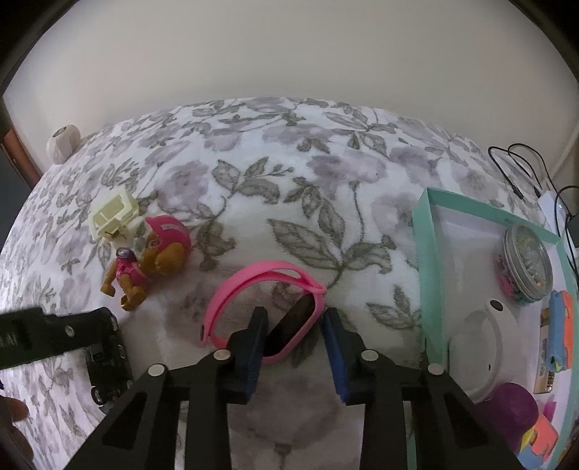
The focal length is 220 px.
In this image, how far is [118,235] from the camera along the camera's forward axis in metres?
0.15

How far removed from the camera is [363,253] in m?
0.15

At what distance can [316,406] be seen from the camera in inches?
4.02

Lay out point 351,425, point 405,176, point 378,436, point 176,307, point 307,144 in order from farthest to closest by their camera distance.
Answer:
1. point 307,144
2. point 405,176
3. point 176,307
4. point 351,425
5. point 378,436

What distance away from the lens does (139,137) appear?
0.855ft

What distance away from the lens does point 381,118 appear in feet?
0.79

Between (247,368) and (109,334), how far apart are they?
10.0 cm

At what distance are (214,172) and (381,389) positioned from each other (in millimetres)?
208

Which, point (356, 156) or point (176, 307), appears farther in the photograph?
point (356, 156)

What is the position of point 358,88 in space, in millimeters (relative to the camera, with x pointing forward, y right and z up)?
(264, 100, 258)

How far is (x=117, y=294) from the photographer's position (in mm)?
136

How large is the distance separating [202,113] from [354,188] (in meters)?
0.27

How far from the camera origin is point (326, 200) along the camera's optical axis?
169 millimetres

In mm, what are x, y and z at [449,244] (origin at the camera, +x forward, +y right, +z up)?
(144, 122, 8)

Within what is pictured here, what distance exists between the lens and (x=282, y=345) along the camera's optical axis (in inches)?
4.38

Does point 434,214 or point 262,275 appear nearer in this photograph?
point 262,275

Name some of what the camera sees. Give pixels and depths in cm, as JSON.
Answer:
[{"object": "pink wristband", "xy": [265, 296], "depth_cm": 13.5}]

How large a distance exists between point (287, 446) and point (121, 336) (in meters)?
0.14
